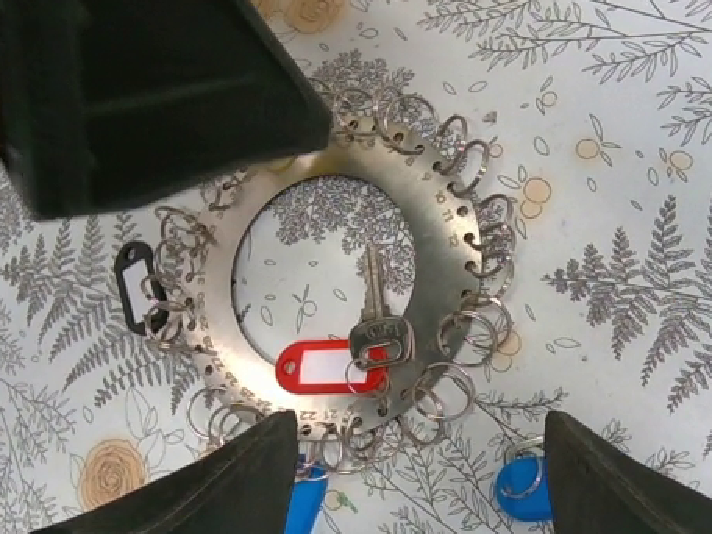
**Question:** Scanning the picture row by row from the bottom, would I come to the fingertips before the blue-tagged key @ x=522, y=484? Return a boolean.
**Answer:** False.

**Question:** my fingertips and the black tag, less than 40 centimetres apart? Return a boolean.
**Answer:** True

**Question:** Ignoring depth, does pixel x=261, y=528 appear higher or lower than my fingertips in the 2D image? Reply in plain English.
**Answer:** Pixel x=261, y=528 is lower in the 2D image.

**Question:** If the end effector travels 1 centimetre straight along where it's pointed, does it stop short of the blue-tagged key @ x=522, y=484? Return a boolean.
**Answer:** True

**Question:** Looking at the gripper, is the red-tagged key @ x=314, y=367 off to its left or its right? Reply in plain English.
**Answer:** To grasp the red-tagged key @ x=314, y=367, the jaws have to slide left.

